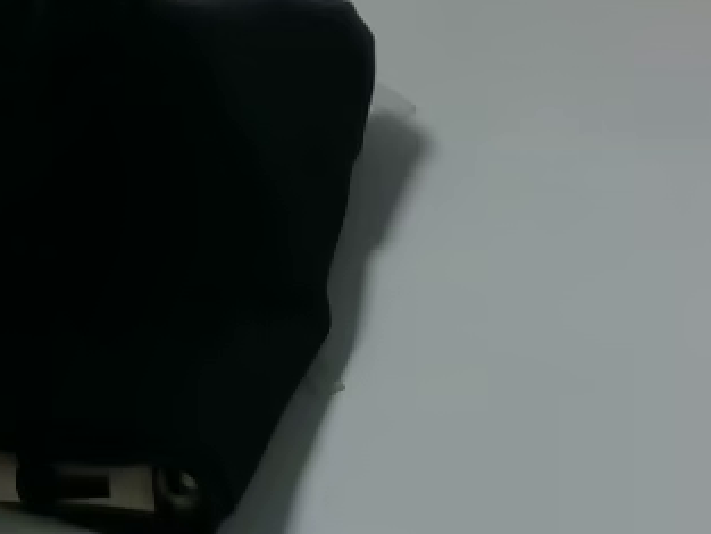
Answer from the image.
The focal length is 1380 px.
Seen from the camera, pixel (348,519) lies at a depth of 17.4 inches.
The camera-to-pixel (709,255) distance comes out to 20.9 inches.
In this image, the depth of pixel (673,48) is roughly 24.3 inches.
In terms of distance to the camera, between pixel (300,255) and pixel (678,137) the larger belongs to pixel (678,137).
